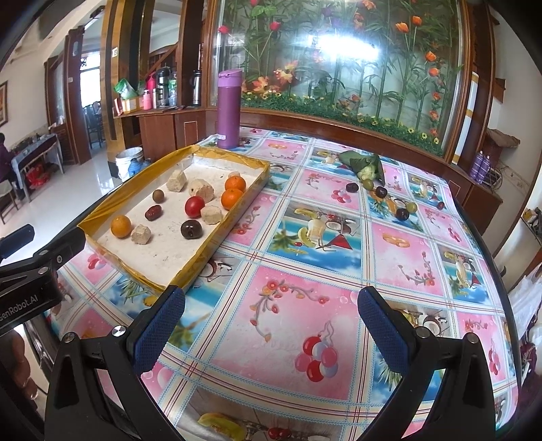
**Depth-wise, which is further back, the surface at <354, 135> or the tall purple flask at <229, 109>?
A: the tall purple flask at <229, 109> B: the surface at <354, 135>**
B

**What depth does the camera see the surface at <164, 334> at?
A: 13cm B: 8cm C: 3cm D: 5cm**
B

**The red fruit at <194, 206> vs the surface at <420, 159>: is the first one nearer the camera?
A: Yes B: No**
A

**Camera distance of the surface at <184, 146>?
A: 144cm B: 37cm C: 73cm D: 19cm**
A

